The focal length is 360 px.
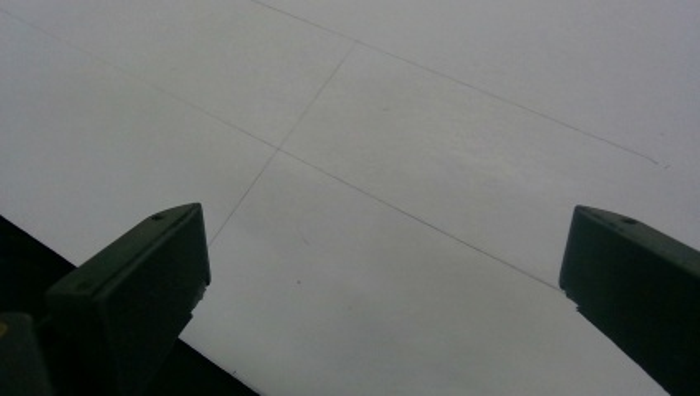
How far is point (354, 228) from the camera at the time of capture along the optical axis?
18.8cm

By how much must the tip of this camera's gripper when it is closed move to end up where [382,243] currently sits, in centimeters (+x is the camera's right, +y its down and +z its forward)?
(0.8, 1.7, 7.2)

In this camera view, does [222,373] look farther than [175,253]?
Yes

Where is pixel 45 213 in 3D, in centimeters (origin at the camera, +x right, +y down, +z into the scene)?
(-16.9, 0.9, 19.8)

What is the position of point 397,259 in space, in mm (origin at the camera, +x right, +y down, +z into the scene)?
(24, 31, 181)

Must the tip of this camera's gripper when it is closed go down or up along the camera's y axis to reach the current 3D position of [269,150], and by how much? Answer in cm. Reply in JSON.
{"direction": "up", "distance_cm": 3.3}

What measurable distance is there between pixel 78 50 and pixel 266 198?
17.9 centimetres

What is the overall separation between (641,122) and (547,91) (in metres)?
0.054

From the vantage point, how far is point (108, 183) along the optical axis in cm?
20.3

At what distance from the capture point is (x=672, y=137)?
7.91 inches

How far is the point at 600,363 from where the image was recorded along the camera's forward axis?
0.159m

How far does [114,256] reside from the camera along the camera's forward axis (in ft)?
0.215

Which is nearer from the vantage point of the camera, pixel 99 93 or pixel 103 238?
pixel 103 238

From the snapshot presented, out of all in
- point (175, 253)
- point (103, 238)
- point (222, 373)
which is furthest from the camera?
point (103, 238)

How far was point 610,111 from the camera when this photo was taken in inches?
8.24

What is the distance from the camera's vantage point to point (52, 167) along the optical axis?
0.209 metres

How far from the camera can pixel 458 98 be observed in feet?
0.711

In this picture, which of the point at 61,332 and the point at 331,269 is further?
the point at 331,269

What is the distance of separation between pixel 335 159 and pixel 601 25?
0.199m

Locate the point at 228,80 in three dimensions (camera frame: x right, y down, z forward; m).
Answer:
(-0.077, -0.075, 0.228)

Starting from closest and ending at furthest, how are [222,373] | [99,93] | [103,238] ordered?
1. [222,373]
2. [103,238]
3. [99,93]

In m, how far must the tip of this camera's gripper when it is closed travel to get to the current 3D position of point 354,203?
0.081

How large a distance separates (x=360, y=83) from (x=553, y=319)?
16.6 cm

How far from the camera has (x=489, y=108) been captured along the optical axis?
0.699 ft

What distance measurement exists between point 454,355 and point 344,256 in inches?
2.71

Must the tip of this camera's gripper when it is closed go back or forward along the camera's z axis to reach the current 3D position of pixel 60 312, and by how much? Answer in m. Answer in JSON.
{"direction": "back", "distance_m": 0.058}

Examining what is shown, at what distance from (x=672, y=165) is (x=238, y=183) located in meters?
0.238
